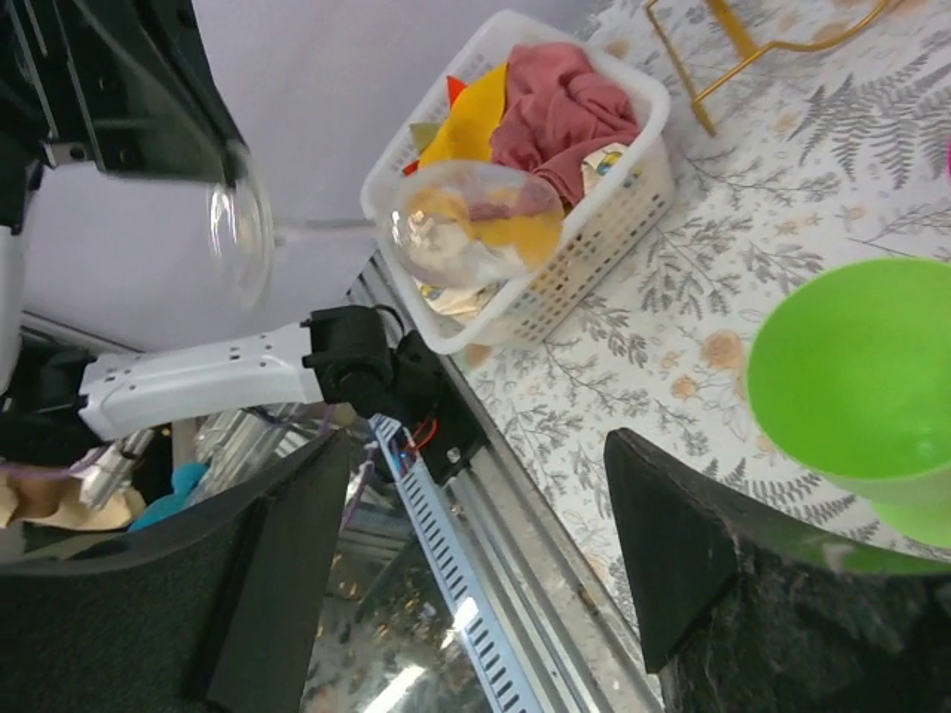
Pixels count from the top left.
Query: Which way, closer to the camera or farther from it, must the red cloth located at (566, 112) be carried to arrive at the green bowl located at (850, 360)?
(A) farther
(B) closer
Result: B
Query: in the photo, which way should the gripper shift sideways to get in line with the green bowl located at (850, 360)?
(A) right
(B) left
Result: A
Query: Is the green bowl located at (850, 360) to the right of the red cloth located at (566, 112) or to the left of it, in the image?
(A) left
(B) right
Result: B
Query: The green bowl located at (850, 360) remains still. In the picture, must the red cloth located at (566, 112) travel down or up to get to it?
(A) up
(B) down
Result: B
